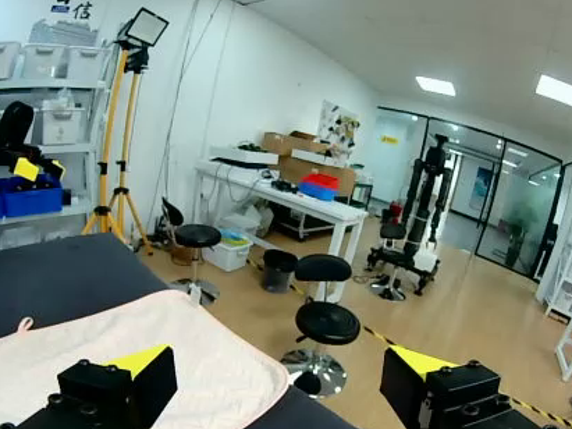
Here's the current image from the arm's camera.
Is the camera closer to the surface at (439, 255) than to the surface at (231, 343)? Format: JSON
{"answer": false}
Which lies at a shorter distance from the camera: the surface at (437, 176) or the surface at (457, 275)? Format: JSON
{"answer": "surface at (437, 176)"}
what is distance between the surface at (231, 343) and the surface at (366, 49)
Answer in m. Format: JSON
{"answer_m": 3.62}
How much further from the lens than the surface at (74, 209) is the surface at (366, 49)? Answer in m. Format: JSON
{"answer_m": 1.48}
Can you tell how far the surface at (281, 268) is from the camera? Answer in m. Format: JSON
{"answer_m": 2.03}
